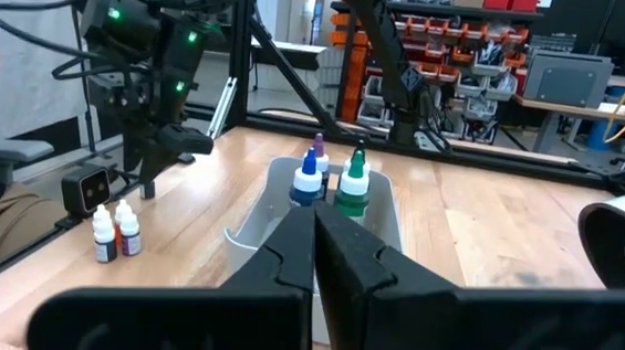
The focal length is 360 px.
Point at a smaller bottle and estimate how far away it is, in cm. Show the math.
Pixel: (132, 246)
Endpoints: (129, 213), (131, 255)
Size in pixels = √((131 - 129)² + (255 - 213)²) = 42 px
Actual size ≈ 4.4 cm
Depth = focal length × actual size / size in pixels = 360 × 4.4 / 42 = 37.7 cm
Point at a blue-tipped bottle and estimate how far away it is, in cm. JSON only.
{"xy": [305, 186], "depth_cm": 34.7}
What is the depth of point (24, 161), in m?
0.694
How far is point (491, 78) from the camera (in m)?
1.995
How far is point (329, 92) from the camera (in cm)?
267.4
